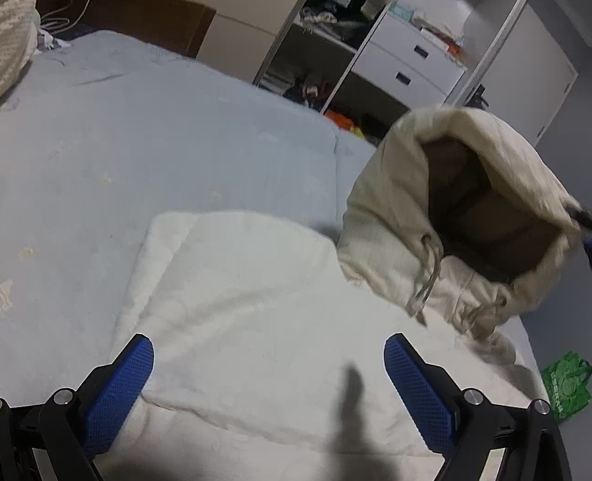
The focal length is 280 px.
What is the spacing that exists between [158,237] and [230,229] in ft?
0.18

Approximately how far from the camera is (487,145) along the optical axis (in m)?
0.19

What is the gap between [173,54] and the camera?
0.70 metres

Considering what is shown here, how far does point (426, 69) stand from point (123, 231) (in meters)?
1.50

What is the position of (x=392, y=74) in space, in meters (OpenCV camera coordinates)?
(0.494, -0.826, 1.189)

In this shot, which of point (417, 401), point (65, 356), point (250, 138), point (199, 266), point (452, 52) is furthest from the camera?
point (452, 52)

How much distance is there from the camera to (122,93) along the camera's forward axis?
1.278 ft

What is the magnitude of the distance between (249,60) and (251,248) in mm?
1305

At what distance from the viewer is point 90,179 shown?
8.57 inches

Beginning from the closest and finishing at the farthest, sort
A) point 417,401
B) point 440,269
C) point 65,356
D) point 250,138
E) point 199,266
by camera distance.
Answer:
point 417,401 → point 65,356 → point 199,266 → point 440,269 → point 250,138

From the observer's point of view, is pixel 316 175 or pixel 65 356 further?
pixel 316 175

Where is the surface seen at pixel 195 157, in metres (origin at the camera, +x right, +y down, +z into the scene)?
(-0.124, -0.106, 0.333)

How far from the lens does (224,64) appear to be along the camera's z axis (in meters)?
1.17

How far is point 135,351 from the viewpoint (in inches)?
3.45

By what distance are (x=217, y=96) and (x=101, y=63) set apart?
314 mm

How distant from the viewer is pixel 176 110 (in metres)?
0.42

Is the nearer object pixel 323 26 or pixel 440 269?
pixel 440 269

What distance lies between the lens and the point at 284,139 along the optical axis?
20.82 inches

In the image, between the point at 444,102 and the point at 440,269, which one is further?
the point at 444,102

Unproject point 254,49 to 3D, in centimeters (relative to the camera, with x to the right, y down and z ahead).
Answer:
(-17.3, -91.5, 112.5)

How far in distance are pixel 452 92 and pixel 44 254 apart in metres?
1.63

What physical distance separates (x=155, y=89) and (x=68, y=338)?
0.51 meters

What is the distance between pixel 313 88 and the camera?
1.50 m
